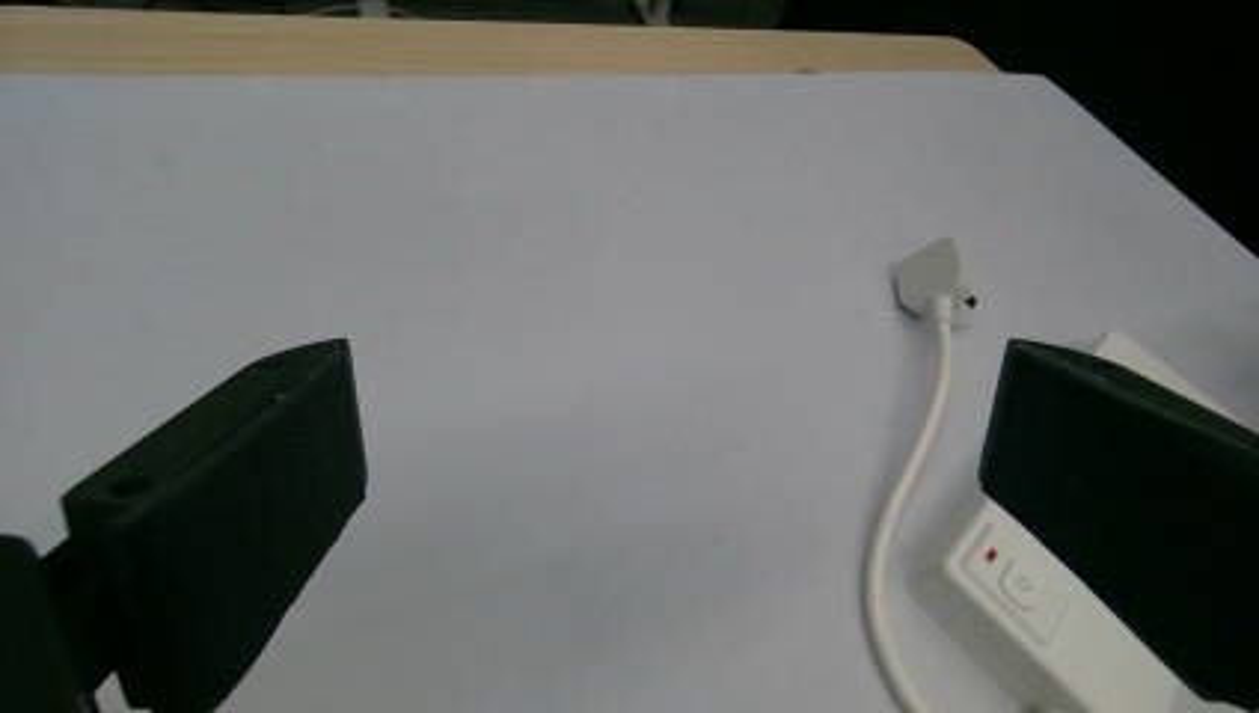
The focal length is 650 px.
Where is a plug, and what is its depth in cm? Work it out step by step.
Pixel: (927, 274)
Endpoints: (897, 295), (963, 270)
Size in the image = √((963 − 897)² + (295 − 270)²) = 71 px
True size ≈ 3.5 cm
Depth = focal length × true size ÷ size in the image = 650 × 3.5 ÷ 71 = 32.0 cm
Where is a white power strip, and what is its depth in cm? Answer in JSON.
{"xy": [999, 589], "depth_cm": 23.6}
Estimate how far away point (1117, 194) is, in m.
0.505
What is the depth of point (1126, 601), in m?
0.075
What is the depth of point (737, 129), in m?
0.416
